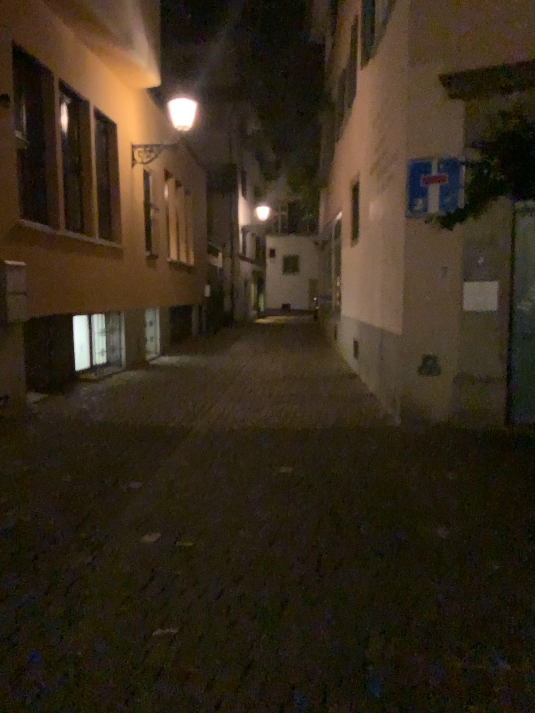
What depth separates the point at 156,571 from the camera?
118 inches

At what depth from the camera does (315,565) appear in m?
3.03

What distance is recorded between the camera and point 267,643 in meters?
2.40

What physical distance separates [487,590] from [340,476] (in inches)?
66.1

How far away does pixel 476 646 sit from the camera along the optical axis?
236cm

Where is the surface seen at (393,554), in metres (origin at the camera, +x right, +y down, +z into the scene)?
(0.68, 1.10, 3.12)

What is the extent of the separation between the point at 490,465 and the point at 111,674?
3.18m

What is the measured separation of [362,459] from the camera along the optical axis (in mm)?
4707

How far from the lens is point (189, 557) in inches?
124

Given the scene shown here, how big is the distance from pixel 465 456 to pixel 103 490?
2783 millimetres

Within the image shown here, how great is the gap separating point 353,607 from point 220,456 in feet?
7.88

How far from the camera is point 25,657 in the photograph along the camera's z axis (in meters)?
2.32

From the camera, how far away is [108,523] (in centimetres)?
357

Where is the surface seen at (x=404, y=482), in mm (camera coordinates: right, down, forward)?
(981, 949, 4168)

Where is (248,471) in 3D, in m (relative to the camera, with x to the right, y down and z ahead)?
(-0.14, 0.94, 4.52)

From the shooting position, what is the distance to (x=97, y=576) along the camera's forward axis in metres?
2.94
